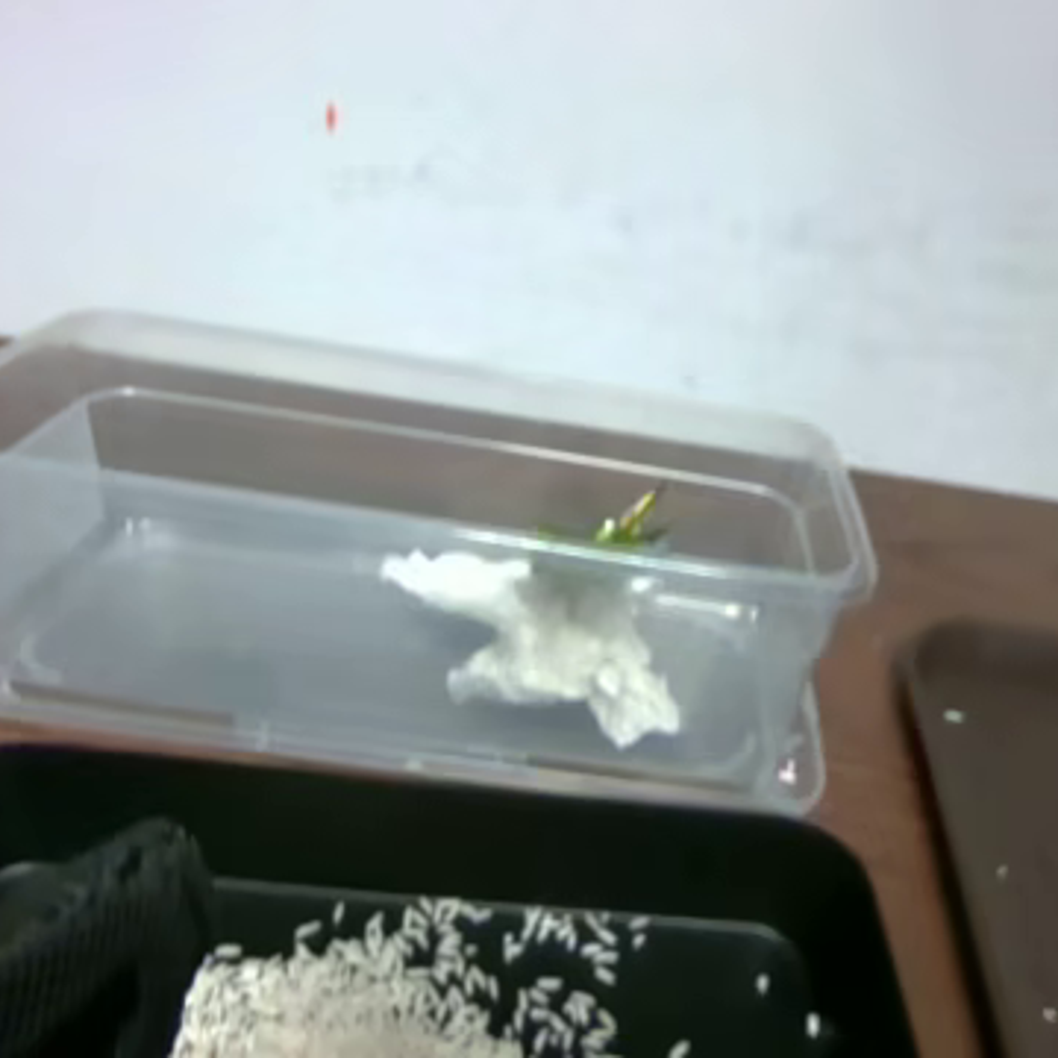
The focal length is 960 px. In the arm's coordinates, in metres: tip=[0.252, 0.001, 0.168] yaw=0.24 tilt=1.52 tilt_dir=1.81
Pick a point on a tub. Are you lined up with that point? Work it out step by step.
Tub: pixel (133, 559)
Where the gripper would land, going straight down: below the picture
Error right in the picture ≈ -0.147 m
Error up in the picture ≈ 0.195 m
Picture right, in the arm's axes = (cos(yaw), sin(yaw)) = (cos(0.24), sin(0.24)) = (0.971, 0.238)
Picture up, in the arm's axes = (-sin(yaw), cos(yaw)) = (-0.238, 0.971)
Move = error right × picture right + error up × picture up = -0.147 × (0.971, 0.238) + 0.195 × (-0.238, 0.971) = (-0.189, 0.154) m
Goal = tip + move = (0.252, 0.001) + (-0.189, 0.154) = (0.063, 0.155) m
Distance to move = √((-0.189)² + 0.154²) = 0.244 m
Lined up (within 0.02 m)? 0.244 ≥ 0.02, so no
